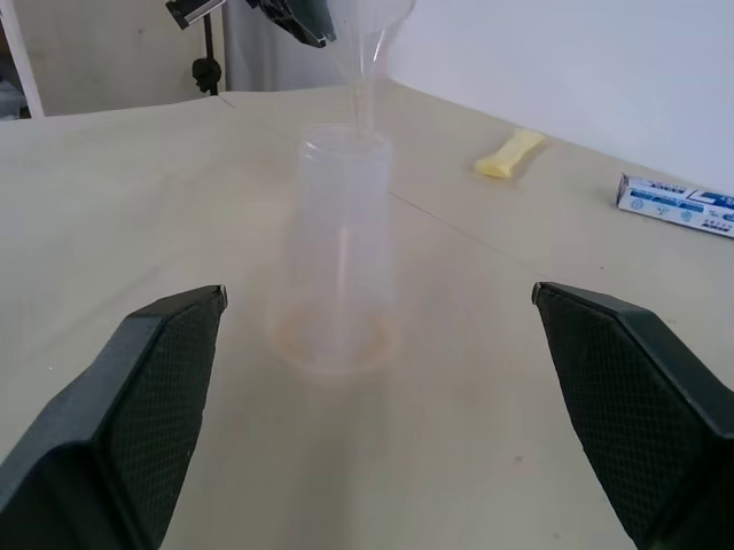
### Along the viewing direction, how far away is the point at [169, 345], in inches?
roughly 2.8 in

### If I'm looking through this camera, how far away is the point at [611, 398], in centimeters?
roughly 7.2 cm

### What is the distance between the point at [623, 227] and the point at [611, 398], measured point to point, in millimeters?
roughly 483 mm

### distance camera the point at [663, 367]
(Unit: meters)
roughly 0.063 m

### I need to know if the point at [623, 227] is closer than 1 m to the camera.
yes

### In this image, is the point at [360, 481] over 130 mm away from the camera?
yes

